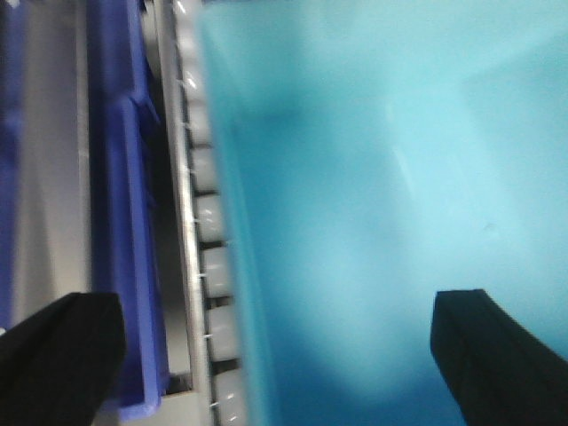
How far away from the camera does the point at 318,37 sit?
0.240 metres

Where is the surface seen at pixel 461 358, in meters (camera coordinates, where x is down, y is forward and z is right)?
(0.034, 0.092, 0.039)

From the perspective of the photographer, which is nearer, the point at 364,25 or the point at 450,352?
the point at 450,352

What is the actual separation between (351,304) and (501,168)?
0.469 feet

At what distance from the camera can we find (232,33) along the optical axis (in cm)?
22.5

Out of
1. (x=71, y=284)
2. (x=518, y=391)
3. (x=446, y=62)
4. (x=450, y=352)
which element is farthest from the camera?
(x=446, y=62)

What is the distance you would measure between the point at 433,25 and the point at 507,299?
0.170 metres

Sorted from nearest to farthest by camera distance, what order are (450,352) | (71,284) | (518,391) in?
(518,391) < (450,352) < (71,284)

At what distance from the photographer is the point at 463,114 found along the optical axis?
313 mm

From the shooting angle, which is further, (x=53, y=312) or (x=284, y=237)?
(x=284, y=237)

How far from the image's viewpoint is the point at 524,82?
0.316 meters

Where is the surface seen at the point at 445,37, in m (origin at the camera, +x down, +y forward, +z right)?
(-0.093, 0.263, 0.102)

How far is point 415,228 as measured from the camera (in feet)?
0.927

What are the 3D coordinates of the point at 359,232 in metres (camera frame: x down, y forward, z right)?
(0.025, 0.279, 0.055)

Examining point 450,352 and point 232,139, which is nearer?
point 450,352

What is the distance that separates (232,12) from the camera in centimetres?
21.5

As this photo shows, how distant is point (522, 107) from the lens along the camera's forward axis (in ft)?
1.029

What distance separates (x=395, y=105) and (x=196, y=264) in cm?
17.6

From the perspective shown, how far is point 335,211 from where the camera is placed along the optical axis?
28.4 cm

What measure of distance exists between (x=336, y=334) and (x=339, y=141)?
0.127m

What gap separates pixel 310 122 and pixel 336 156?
0.031 meters

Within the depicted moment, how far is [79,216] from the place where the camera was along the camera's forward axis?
24.6 cm

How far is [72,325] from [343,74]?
227 millimetres
